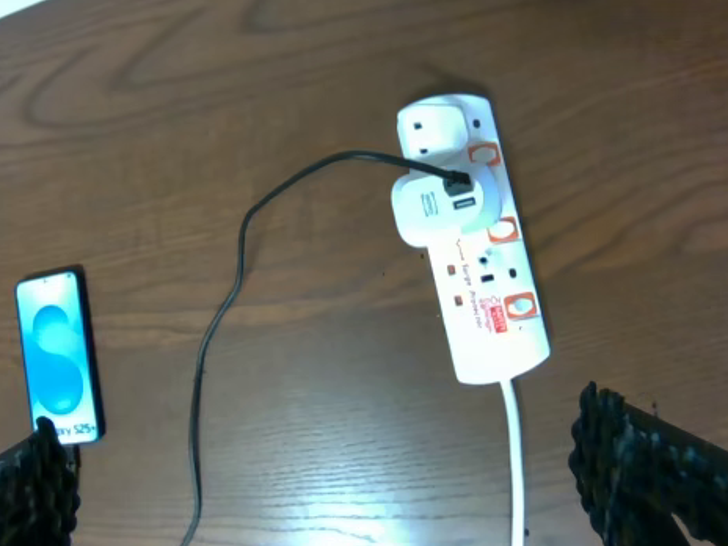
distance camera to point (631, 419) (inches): 3.3
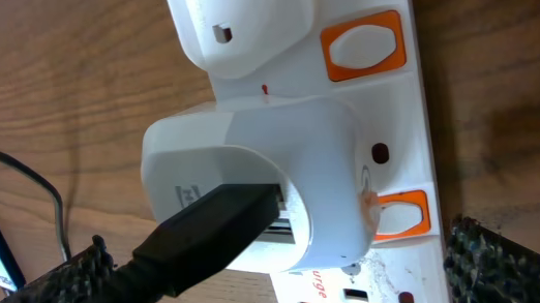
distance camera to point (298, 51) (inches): 3.8
